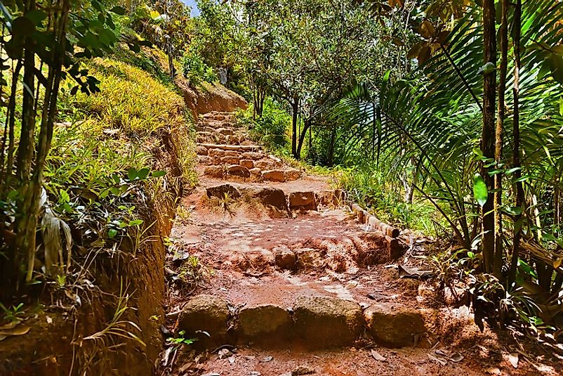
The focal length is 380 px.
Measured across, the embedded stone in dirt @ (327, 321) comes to 40cm.
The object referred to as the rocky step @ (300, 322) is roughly 142cm long.
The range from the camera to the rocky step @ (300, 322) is 223cm.
